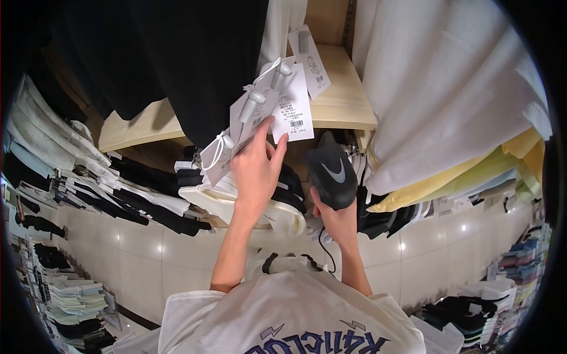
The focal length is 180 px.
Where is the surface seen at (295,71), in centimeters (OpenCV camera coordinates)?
(2.3, -17.4, 24.6)

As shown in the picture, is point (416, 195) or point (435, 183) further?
point (416, 195)

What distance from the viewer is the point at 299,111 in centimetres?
29.3

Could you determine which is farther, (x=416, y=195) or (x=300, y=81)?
(x=300, y=81)

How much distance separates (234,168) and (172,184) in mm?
582

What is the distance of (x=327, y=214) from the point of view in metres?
0.294

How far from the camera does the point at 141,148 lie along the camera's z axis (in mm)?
1016

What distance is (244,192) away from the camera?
0.974 ft

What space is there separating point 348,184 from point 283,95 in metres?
0.178

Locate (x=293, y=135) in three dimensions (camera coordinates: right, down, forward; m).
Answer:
(0.023, -0.085, 0.322)

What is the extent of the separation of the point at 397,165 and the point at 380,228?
735 millimetres

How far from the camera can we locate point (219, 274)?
341 mm

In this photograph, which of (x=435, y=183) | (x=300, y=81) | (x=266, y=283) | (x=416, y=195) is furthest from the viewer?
(x=266, y=283)

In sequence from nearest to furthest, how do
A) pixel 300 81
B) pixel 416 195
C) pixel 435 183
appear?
pixel 435 183 < pixel 416 195 < pixel 300 81

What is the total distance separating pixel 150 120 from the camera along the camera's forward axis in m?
0.330

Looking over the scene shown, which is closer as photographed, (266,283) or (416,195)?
(416,195)

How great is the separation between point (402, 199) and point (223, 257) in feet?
1.139

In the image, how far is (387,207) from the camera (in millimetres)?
285

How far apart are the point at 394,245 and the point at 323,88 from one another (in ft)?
5.330

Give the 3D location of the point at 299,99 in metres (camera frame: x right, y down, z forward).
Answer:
(0.032, -0.138, 0.280)

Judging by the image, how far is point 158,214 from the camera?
680mm

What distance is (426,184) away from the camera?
0.169 m

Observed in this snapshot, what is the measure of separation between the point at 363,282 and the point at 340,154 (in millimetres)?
301
